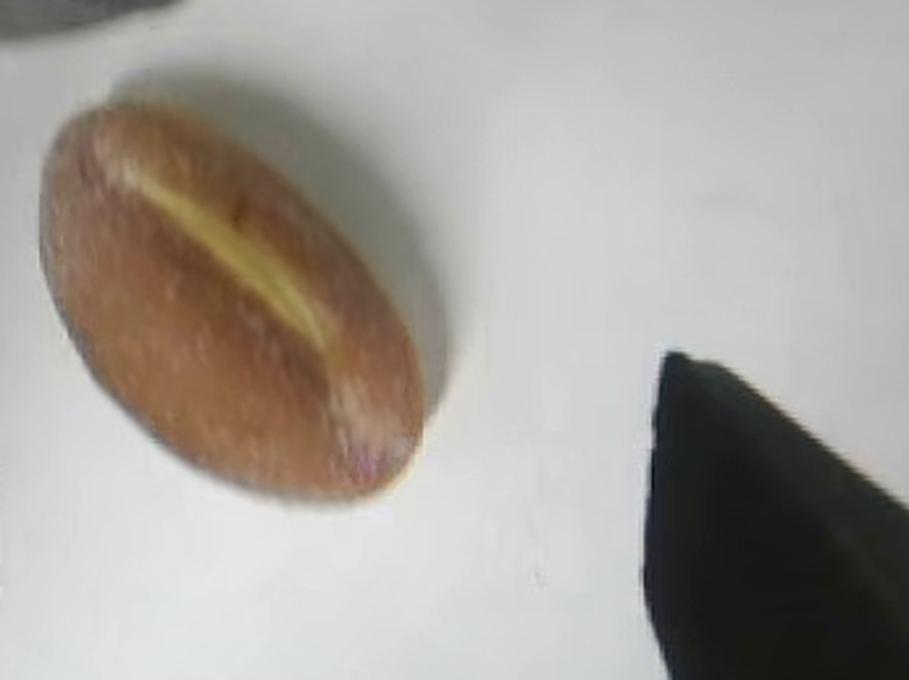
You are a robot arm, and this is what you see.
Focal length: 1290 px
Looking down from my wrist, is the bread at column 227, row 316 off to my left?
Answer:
yes
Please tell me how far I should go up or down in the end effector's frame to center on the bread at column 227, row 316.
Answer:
down: 0.065 m
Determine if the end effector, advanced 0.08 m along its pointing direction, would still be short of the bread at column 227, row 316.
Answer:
yes
